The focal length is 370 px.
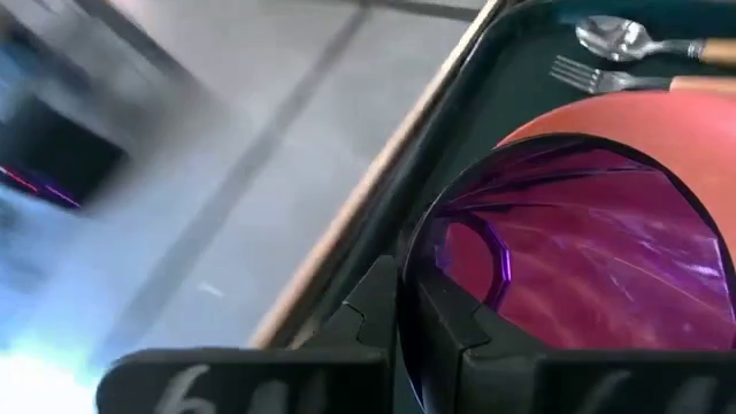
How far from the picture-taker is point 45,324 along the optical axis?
2361 millimetres

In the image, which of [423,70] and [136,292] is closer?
[423,70]

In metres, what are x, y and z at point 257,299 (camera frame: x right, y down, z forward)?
(-0.519, 0.406, 1.702)

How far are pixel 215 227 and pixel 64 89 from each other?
162.5cm

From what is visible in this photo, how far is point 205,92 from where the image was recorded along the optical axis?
2761 mm

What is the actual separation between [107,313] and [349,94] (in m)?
1.878

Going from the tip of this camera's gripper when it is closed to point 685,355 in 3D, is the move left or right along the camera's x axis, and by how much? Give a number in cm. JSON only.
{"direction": "right", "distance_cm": 2.0}

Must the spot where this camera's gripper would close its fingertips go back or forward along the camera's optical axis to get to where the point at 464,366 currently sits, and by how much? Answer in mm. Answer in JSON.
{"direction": "back", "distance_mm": 52}

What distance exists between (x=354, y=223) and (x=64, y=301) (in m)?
2.863

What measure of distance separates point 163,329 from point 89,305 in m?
0.764

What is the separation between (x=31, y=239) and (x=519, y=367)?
3810 mm

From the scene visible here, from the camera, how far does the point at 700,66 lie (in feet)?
0.973

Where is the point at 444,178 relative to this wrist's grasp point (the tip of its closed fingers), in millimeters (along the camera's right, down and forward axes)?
(62, -50, 254)

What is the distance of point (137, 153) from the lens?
282.4 centimetres

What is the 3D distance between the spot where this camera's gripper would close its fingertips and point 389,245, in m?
0.256

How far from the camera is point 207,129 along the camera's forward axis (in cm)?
252.4

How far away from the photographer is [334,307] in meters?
0.347

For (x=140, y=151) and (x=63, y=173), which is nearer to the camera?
(x=63, y=173)

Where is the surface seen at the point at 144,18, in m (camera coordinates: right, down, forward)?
(-2.360, -2.004, 3.846)

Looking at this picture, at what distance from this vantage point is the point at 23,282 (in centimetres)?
265.0

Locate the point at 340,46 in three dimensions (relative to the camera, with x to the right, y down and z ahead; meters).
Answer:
(-0.175, -0.973, 2.198)

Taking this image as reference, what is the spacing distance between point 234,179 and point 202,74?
1.254 metres

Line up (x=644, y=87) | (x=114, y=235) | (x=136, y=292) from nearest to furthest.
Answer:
(x=644, y=87)
(x=136, y=292)
(x=114, y=235)

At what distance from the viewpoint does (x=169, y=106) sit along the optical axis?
9.609 ft

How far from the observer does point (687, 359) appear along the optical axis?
0.116ft

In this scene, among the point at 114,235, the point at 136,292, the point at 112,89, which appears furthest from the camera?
the point at 112,89
